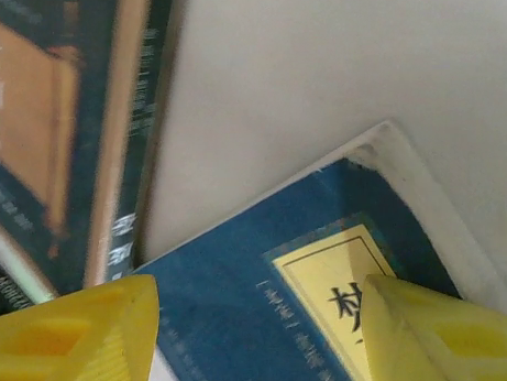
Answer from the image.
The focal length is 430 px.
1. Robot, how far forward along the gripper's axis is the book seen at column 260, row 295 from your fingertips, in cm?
approximately 2.2 cm
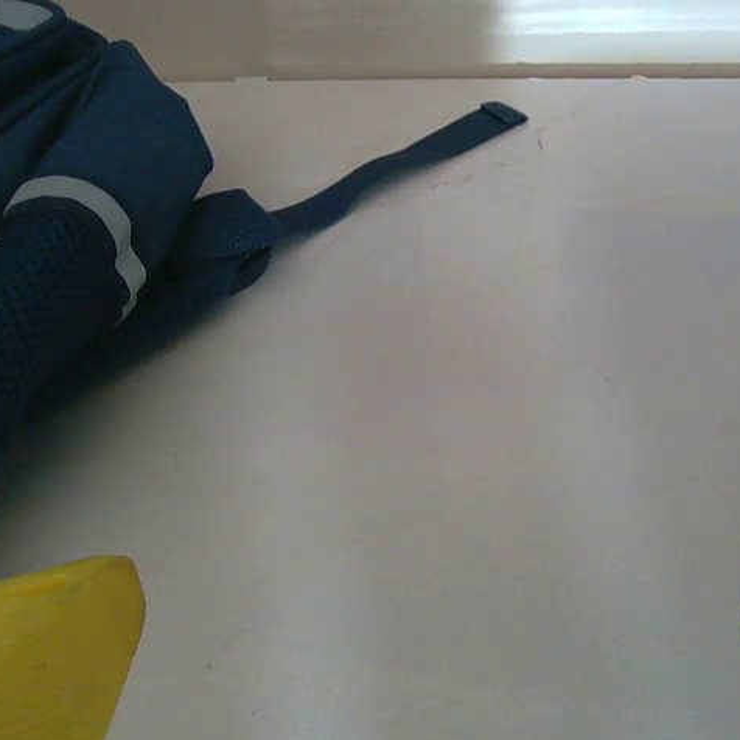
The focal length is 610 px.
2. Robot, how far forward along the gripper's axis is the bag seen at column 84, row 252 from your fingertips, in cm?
approximately 11.4 cm
